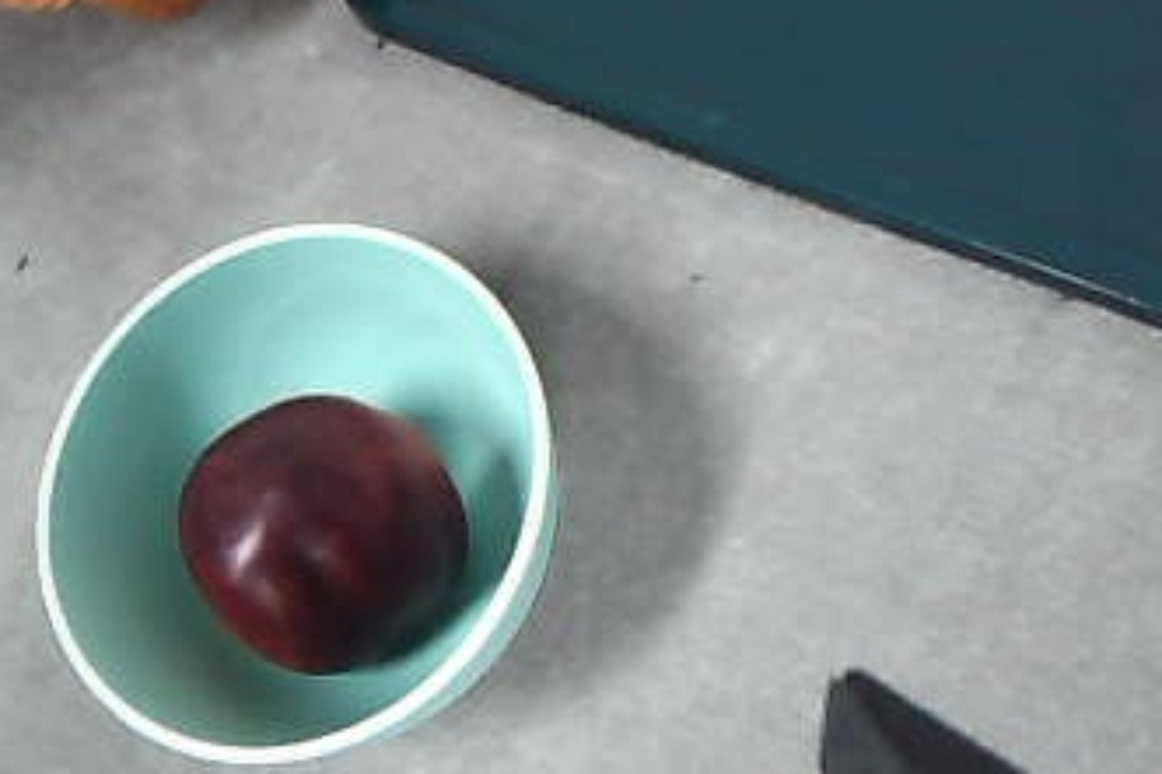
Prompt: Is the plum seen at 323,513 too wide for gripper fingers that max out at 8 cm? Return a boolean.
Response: False

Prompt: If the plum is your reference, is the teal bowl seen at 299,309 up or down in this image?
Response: Up.

